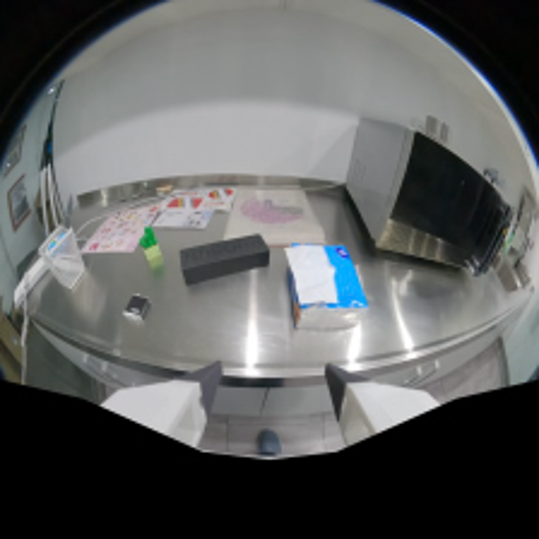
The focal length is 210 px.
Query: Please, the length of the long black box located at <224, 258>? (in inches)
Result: 6.1 inches
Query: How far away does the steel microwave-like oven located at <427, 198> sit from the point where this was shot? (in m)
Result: 0.415 metres
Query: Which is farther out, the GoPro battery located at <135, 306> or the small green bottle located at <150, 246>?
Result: The small green bottle
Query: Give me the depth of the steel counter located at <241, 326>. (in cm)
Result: 29.9 centimetres
